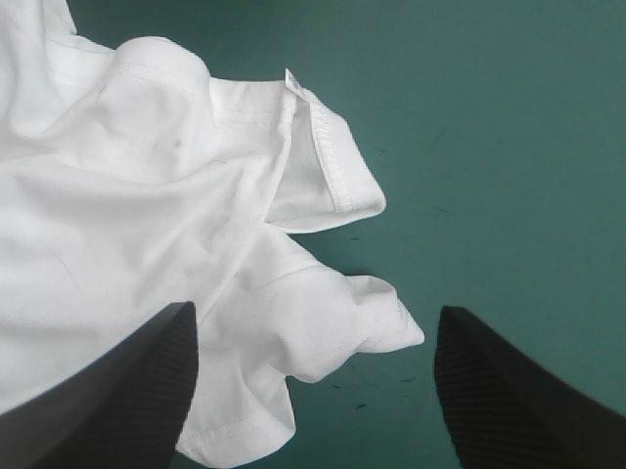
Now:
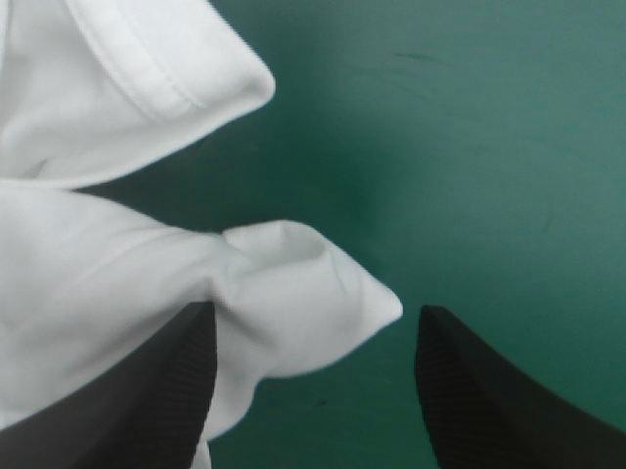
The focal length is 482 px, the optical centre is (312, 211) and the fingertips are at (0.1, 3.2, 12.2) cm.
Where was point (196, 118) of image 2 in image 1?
[348, 214]
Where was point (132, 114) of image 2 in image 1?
[330, 205]
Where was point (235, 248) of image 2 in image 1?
[349, 282]
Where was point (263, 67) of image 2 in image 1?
[383, 198]
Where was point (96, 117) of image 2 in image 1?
[316, 204]
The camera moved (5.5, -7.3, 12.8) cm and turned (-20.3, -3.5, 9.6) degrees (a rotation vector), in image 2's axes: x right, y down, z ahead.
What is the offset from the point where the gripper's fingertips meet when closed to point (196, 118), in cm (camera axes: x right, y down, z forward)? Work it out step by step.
Match in image 1: (348, 214)
Lens distortion: small
Without the rotation = (348, 214) rotated by (20.3, 3.5, -9.6) degrees = (366, 27)
Disparity in x = 366 - 196 = 170 px
Pixels from centre = 366 - 312 = 54 px
Depth = (focal length · move right - pixels from centre · move ahead) / disparity = (482 · 5.5 - 54 · 12.8) / 170 = (2651 - 691.2) / 170 = 1959.8 / 170 = 11.5 cm
Right of the camera = (x - centre x) · depth / focal length = (196 - 312) · 11.5 / 482 = -2.8 cm
Down from the camera = (y - centre y) · depth / focal length = (118 - 211) · 11.5 / 482 = -2.2 cm
Offset = (right, down, depth) - fingertips = (-2.8, -2.2, 11.5) - (0.1, 3.2, 12.2) = (-2.9, -5.4, -0.7) cm
Would the fingertips close on that exact spot? no
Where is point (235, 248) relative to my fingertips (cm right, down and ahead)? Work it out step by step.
Match in image 1: (349, 282)
Lens distortion: small
Without the rotation = (349, 282) rotated by (20.3, 3.5, -9.6) degrees = (377, 100)
Disparity in y = 100 - 248 = -148 px
Pixels from centre = 100 - 211 = -111 px
Depth = (focal length · move down - pixels from centre · move ahead) / disparity = (482 · (-7.3) - (-111) · 12.8) / (-148) = (-3518.6 - (-1420.8)) / (-148) = -2097.8 / (-148) = 14.2 cm
Right of the camera = (x - centre x) · depth / focal length = (235 - 312) · 14.2 / 482 = -2.3 cm
Down from the camera = (y - centre y) · depth / focal length = (248 - 211) · 14.2 / 482 = 1.1 cm
Offset = (right, down, depth) - fingertips = (-2.3, 1.1, 14.2) - (0.1, 3.2, 12.2) = (-2.4, -2.1, 2.0) cm
Would the fingertips close on that exact spot? no
